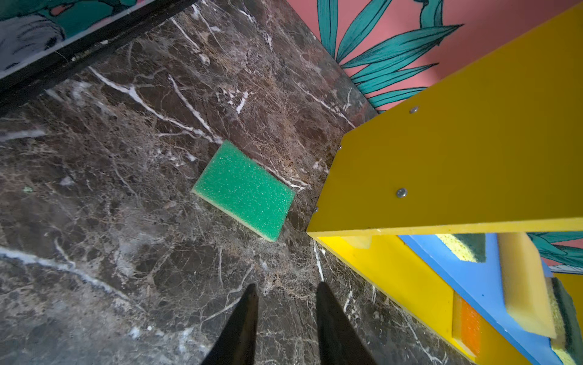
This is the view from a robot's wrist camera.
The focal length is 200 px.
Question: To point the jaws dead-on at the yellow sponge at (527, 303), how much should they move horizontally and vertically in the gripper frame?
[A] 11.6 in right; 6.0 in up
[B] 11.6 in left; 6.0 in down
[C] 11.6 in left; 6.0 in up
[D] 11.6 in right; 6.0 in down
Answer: [D] 11.6 in right; 6.0 in down

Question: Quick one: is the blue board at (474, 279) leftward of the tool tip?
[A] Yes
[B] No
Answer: [B] No

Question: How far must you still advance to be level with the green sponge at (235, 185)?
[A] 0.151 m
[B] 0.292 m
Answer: [A] 0.151 m

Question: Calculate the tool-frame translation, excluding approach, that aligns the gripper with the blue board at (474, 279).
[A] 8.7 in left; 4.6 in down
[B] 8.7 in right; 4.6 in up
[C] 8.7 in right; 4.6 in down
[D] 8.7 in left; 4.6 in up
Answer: [C] 8.7 in right; 4.6 in down

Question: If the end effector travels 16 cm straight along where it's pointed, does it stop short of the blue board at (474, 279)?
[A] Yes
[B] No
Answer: [B] No

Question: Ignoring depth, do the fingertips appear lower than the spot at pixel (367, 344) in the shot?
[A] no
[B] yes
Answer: [A] no

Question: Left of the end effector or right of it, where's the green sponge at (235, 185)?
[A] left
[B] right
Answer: [A] left

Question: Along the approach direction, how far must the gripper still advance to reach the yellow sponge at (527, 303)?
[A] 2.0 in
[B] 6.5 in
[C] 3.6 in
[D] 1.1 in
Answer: [C] 3.6 in

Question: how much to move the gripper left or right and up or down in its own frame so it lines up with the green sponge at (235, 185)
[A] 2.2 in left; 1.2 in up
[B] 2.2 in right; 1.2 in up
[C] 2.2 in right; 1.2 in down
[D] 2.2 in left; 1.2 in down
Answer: [D] 2.2 in left; 1.2 in down

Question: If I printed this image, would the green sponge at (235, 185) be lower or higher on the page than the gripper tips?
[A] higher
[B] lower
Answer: [A] higher

